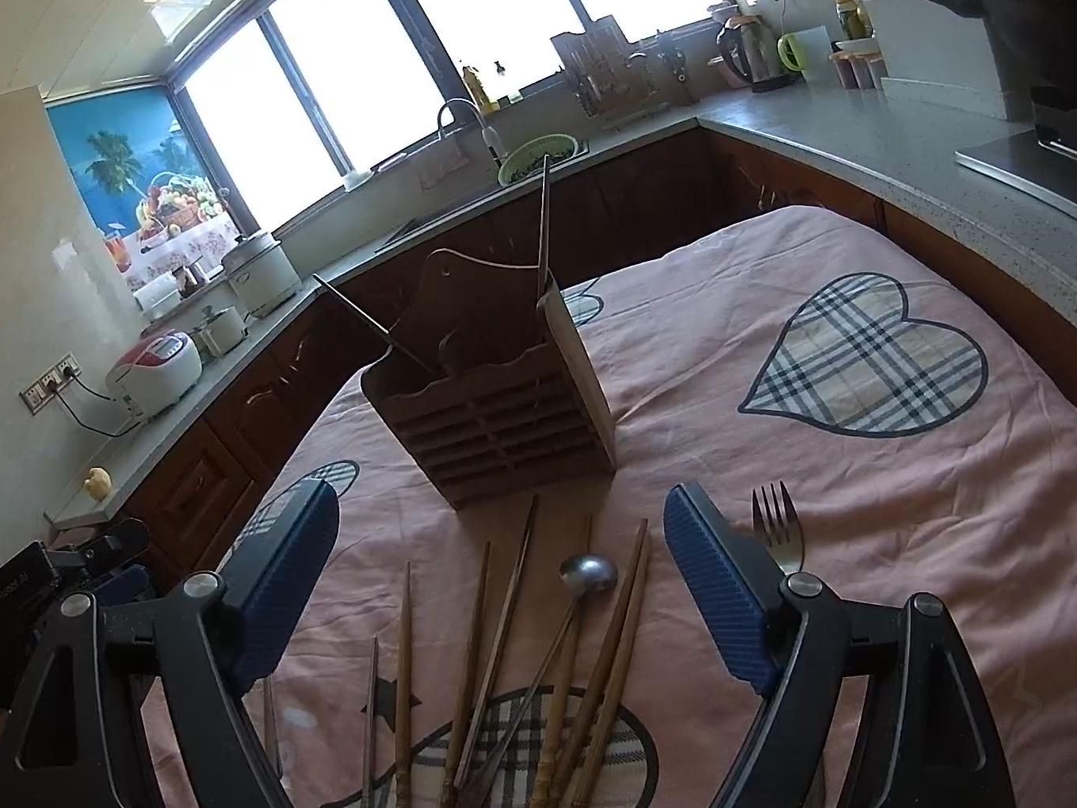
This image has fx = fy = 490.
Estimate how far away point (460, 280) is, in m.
0.362
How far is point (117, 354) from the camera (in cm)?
138.2
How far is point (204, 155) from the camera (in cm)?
218.9
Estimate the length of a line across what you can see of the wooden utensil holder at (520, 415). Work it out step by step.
Real span ≈ 19.2 cm
Opposite edges: (428, 257), (522, 488)
Span in pixels = sqrt((522 - 428)^2 + (488 - 257)^2) = 249 px
